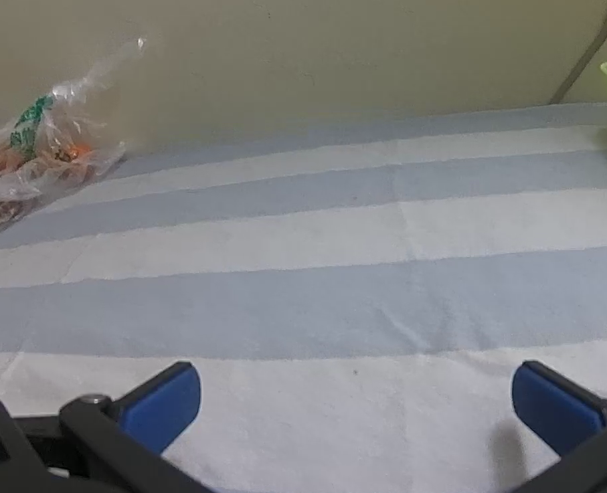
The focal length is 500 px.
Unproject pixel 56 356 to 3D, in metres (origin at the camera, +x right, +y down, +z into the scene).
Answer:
(-0.134, 0.058, 0.242)

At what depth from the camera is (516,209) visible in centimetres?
26.1

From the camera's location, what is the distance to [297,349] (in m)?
0.21

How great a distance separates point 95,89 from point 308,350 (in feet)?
1.35

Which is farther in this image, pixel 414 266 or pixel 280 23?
pixel 280 23

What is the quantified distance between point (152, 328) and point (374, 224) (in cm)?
13.4

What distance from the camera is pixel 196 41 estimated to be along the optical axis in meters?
0.45

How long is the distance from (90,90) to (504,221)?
17.08 inches

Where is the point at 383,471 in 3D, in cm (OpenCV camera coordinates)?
(2.5, 7.3, 14.9)

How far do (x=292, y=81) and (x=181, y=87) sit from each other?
0.379ft

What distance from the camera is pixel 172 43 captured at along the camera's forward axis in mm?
457

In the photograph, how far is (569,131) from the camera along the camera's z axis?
35.2cm

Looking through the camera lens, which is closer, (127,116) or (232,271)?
(232,271)

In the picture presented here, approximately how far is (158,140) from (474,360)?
0.43m

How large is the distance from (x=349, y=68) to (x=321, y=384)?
1.121 ft

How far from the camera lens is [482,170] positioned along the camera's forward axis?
1.022 feet

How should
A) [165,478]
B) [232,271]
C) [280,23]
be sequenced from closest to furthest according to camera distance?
[165,478]
[232,271]
[280,23]

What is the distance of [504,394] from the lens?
0.16 meters

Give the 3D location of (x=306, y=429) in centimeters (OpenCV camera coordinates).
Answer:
(0.0, 6.6, 17.2)

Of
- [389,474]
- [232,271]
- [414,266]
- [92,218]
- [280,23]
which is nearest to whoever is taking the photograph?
[389,474]

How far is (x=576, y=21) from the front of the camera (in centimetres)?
37.9

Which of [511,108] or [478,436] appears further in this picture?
[511,108]

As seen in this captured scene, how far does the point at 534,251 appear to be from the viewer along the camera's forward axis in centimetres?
22.7
